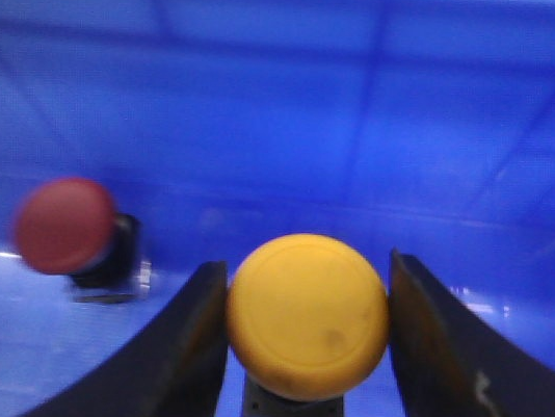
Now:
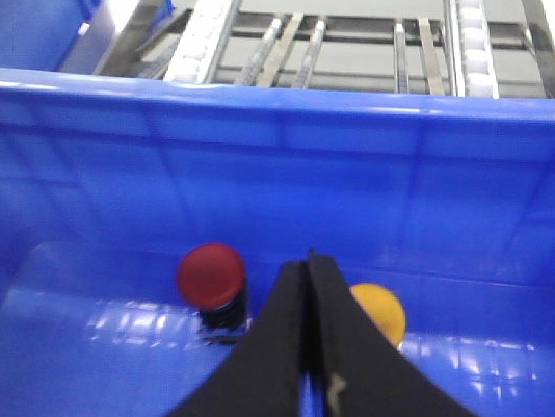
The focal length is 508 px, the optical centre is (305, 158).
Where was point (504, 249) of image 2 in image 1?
[486, 183]
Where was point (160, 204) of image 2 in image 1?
[6, 115]
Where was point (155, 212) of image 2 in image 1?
[4, 126]
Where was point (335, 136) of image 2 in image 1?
[243, 16]
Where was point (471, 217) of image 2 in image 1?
[446, 144]
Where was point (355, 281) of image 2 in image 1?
[291, 218]
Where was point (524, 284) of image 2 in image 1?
[503, 223]
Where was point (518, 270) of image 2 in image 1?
[498, 208]
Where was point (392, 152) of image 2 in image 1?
[336, 45]
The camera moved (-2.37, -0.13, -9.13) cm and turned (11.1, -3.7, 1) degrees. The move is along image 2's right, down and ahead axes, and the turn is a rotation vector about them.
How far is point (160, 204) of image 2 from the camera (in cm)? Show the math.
Match in image 1: (6, 115)
Lens distortion: small
With the camera's turn undone = (6, 115) rotated by (-11.1, 3.7, -1) degrees = (48, 218)
Parallax in x = 48 - 160 = -112 px
Pixels from centre = 48 - 305 = -257 px
Depth = (focal length × move right - pixels from centre × move ahead) / parallax = (508 × (-2.37) - (-257) × (-9.13)) / (-112) = (-1203.96 - 2346.41) / (-112) = -3550.37 / (-112) = 31.7 cm
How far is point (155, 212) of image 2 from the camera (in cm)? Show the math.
Match in image 1: (4, 126)
Lens distortion: small
With the camera's turn undone = (4, 126) rotated by (-11.1, 3.7, -1) degrees = (45, 229)
Parallax in x = 45 - 155 = -110 px
Pixels from centre = 45 - 305 = -260 px
Depth = (focal length × move right - pixels from centre × move ahead) / parallax = (508 × (-2.37) - (-260) × (-9.13)) / (-110) = (-1203.96 - 2373.8) / (-110) = -3577.76 / (-110) = 32.5 cm
